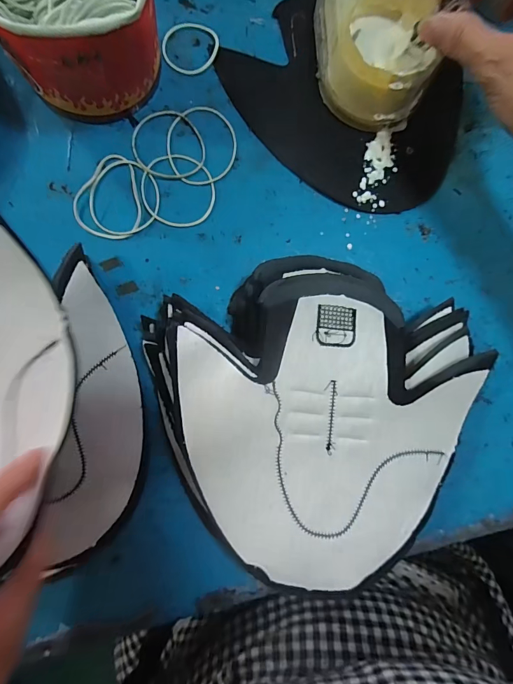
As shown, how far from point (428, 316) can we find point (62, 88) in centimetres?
28.6

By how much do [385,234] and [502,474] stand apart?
0.20 metres

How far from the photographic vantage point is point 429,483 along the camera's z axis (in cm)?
22.9

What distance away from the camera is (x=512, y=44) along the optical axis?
0.19 metres

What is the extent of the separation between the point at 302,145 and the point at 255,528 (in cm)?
27.4

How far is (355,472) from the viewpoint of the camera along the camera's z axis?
0.22 metres

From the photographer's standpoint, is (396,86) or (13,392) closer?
(13,392)

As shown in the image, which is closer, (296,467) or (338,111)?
(296,467)

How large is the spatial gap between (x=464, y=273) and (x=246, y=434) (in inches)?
8.36

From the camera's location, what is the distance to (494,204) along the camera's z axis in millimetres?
289

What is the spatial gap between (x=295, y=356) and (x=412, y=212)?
161 mm

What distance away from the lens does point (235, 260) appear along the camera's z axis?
26.3 cm

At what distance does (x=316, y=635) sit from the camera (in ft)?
0.83

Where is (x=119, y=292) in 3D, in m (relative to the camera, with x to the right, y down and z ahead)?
(-0.096, -0.035, 0.251)

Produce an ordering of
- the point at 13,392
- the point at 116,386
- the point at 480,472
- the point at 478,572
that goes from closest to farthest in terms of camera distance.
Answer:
the point at 13,392
the point at 116,386
the point at 480,472
the point at 478,572

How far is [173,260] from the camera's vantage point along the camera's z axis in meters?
0.26

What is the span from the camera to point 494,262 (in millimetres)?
285

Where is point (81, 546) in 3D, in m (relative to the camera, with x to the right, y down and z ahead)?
(-0.108, 0.126, 0.220)

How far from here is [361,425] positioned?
0.22 meters

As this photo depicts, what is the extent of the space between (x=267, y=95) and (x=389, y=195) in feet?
0.40

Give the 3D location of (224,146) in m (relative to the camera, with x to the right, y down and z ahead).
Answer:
(-0.024, -0.147, 0.270)

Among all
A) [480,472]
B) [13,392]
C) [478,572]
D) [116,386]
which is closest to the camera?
[13,392]

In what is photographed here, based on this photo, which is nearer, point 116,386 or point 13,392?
point 13,392
